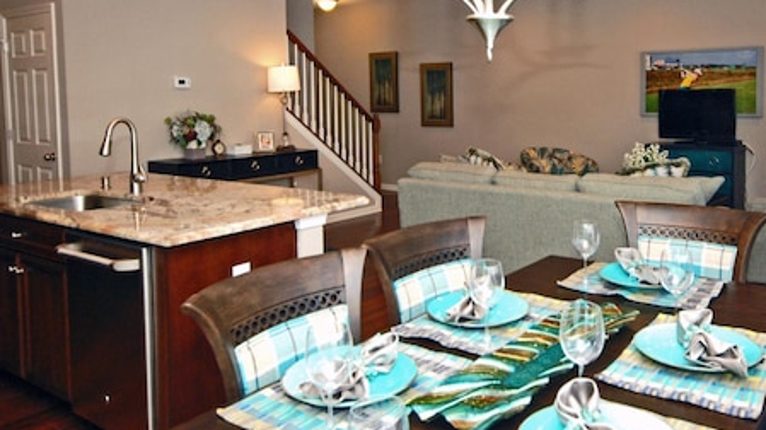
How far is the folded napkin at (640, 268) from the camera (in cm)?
194.7
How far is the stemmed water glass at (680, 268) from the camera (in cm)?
178.4
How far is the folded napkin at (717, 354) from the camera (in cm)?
134.1
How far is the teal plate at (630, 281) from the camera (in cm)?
197.1
